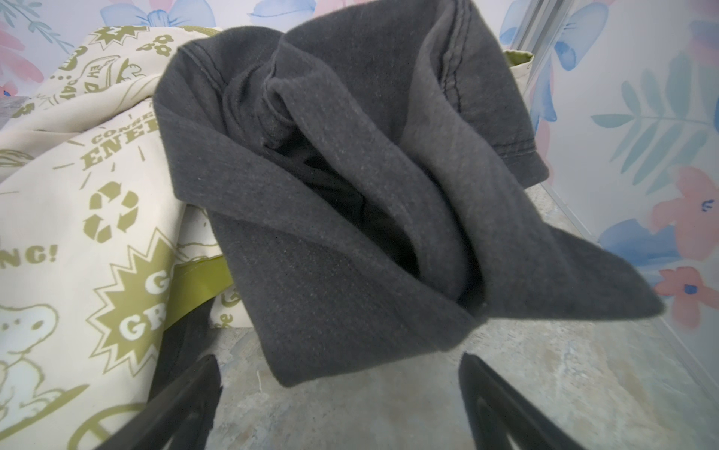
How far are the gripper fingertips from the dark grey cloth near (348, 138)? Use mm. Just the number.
80
